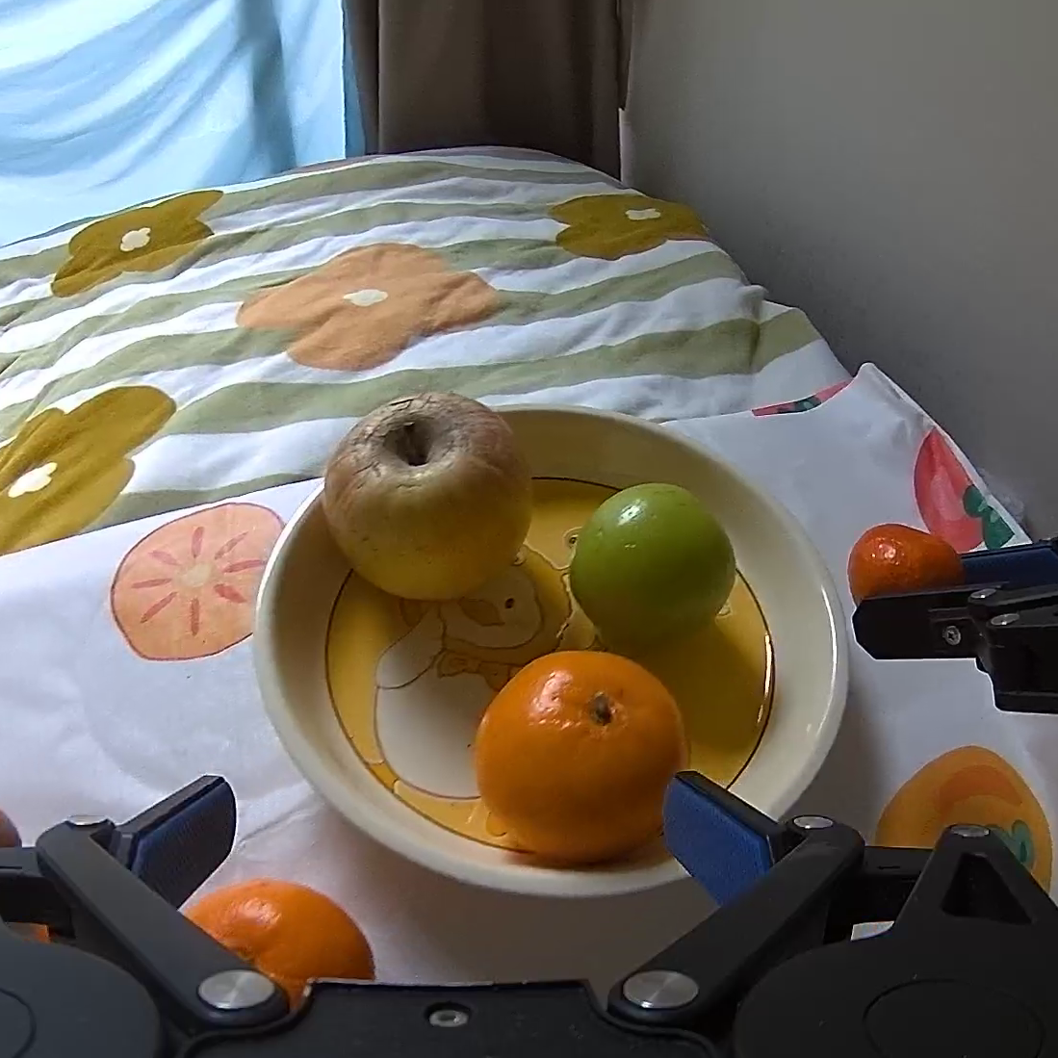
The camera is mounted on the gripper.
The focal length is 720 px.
Prompt: For a two-finger grasp, how wide is the green apple at (654, 566)?
Response: Approximately 5.4 centimetres

Prompt: Need depth of the yellow bowl from the camera.
Response: Approximately 22.4 centimetres

Prompt: If you measured from the camera, would the large orange or the wrinkled apple at (428, 493) be closer?
Response: The large orange

